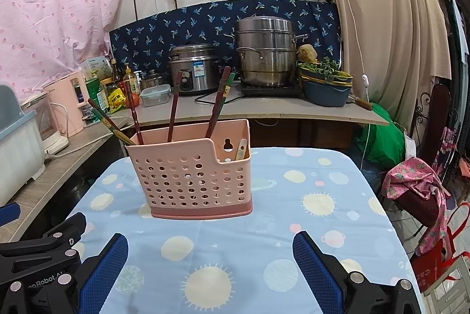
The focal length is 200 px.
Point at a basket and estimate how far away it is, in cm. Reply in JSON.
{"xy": [189, 178], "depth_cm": 30.3}
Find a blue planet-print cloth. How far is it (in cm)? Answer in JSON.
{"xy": [215, 302], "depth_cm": 22.2}
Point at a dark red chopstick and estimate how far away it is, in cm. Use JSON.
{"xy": [136, 124], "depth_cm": 32.4}
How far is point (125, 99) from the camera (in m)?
0.968
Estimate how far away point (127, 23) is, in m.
1.012
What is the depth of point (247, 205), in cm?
33.7
